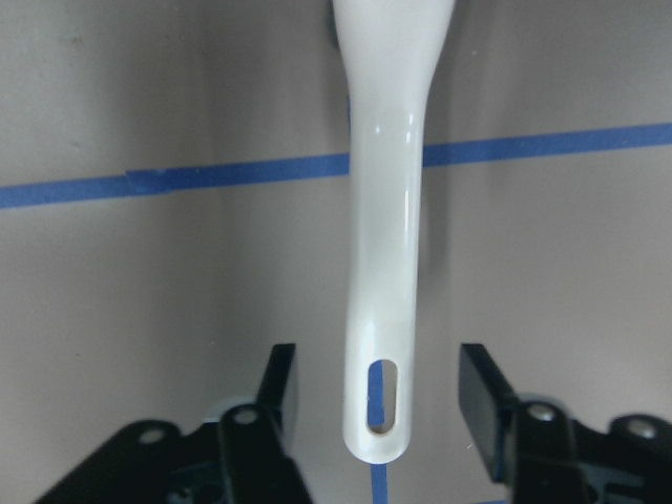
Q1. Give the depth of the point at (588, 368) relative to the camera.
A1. 0.277m

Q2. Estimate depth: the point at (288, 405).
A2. 0.134m

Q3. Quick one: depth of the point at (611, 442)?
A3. 0.105m

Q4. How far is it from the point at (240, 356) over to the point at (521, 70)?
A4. 0.191m

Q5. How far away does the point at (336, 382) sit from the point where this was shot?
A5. 0.272m

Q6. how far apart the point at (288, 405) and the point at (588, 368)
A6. 0.211m

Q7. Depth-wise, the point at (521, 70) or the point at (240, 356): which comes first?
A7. the point at (521, 70)

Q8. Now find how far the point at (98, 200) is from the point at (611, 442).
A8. 0.209m

